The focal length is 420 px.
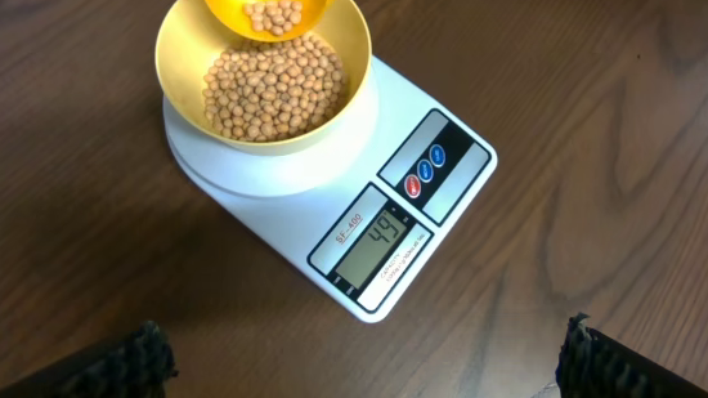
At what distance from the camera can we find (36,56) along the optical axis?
1.073 feet

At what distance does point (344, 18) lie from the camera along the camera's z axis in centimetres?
25.7

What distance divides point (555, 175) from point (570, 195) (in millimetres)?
18

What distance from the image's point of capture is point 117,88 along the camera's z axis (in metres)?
0.321

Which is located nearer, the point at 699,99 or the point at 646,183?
the point at 646,183

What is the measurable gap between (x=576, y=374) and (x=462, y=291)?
193 mm

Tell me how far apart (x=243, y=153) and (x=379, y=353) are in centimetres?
15.3

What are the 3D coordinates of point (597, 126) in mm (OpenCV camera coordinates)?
(192, -57, 321)

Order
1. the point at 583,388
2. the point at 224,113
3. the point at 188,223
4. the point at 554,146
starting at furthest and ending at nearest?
the point at 554,146, the point at 188,223, the point at 224,113, the point at 583,388

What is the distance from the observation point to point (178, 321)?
0.272 metres

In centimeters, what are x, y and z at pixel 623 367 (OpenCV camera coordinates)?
(5.0, 3.1, 7.5)

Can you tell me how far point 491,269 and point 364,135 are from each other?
0.414 feet

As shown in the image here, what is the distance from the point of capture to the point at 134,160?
304 mm

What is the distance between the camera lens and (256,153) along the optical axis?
0.247 meters

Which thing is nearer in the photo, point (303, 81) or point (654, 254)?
point (303, 81)

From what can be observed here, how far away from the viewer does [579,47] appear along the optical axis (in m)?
0.343

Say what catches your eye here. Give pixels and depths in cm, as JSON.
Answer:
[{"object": "yellow scoop", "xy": [267, 3], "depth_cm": 26.3}, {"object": "scale", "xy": [340, 196], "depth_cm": 27.5}]

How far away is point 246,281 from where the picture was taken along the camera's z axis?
0.920ft
